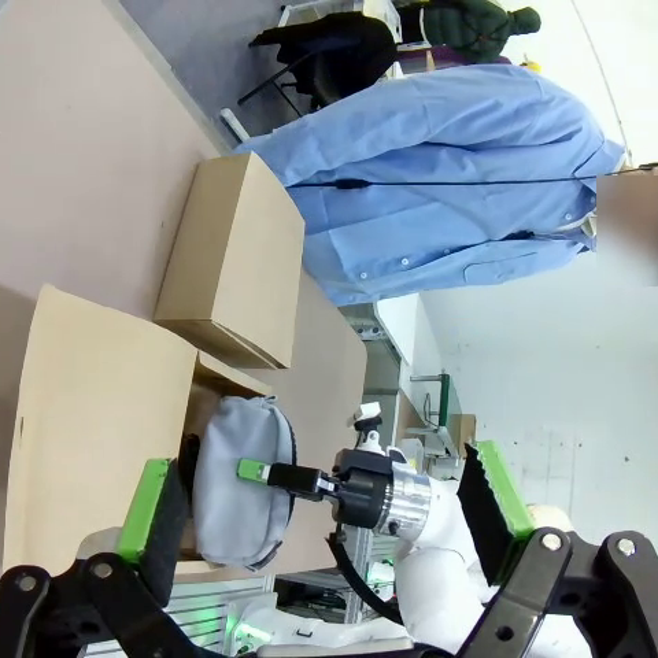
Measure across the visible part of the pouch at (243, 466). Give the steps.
Physical size: about 20.2 cm
Edge pixels: (240, 566), (246, 400)
Apparent size = sqrt((246 - 240)^2 + (566 - 400)^2) = 166 px
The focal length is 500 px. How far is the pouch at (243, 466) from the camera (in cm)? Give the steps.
Depth = focal length * physical size / apparent size = 500 * 20.2 / 166 = 60.8 cm
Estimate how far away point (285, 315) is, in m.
0.69
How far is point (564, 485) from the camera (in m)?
2.91
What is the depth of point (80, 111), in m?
0.46
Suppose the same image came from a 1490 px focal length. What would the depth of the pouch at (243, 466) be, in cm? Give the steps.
Depth = focal length * physical size / apparent size = 1490 * 20.2 / 166 = 181.3 cm
